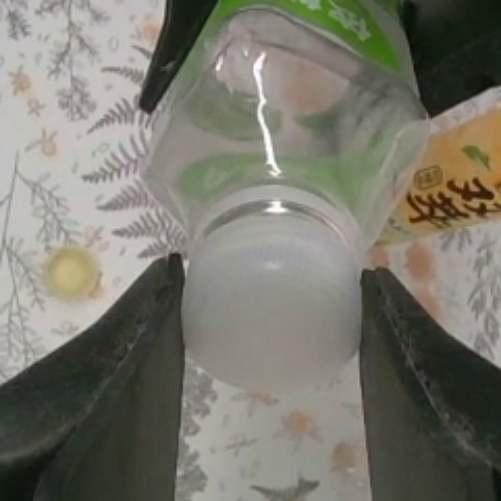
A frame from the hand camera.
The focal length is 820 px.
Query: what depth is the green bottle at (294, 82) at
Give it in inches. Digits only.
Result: 7.1
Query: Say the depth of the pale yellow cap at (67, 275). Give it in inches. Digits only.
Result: 18.7
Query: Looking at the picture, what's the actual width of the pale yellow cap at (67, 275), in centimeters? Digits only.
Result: 3.2
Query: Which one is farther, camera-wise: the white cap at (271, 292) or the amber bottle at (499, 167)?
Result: amber bottle
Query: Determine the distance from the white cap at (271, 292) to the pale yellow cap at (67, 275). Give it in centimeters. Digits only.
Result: 36.0
